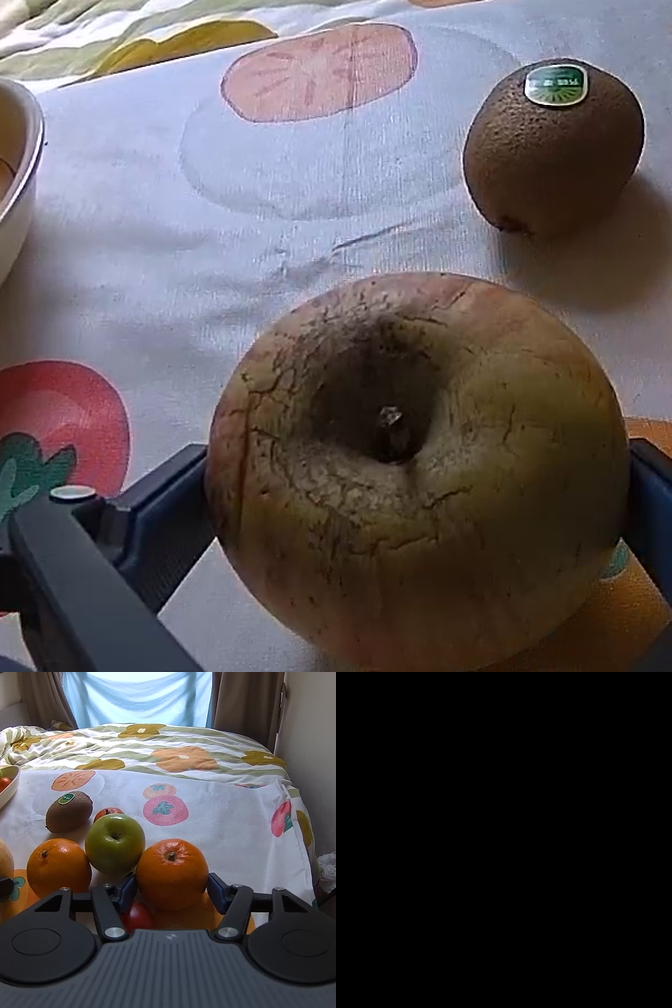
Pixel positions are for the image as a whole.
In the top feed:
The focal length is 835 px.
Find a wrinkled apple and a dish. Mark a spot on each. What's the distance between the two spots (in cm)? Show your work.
Wrinkled apple: at (419, 478), depth ≈ 11.3 cm
Dish: at (9, 210), depth ≈ 22.5 cm
Difference in the image plane ≈ 12.9 cm
Depth difference = 22.5 − 11.3 = 11.2 cm
Total distance = √(difference in the image plane² + depth difference²) = √(12.9² + 11.2²) = 17.1 cm
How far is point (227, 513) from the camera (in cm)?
11.9
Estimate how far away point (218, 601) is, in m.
0.166
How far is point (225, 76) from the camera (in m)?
0.334
